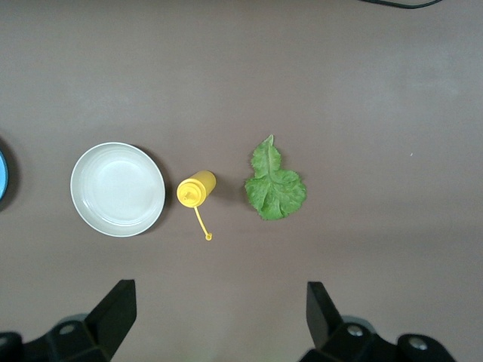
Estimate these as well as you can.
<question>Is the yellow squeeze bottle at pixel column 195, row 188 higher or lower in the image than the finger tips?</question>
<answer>In the image, the yellow squeeze bottle at pixel column 195, row 188 appears higher than the finger tips.</answer>
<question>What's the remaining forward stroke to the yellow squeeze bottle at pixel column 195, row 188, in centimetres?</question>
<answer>About 29.6 cm, forward only.</answer>
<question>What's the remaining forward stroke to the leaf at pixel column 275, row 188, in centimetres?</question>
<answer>About 42.4 cm, forward only.</answer>
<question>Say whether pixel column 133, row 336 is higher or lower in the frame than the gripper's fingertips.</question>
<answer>Pixel column 133, row 336 is lower in the frame.</answer>
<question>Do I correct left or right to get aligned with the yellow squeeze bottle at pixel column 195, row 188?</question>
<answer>Left, no doubt.</answer>
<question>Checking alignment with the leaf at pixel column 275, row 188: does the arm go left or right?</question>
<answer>Looks like right.</answer>
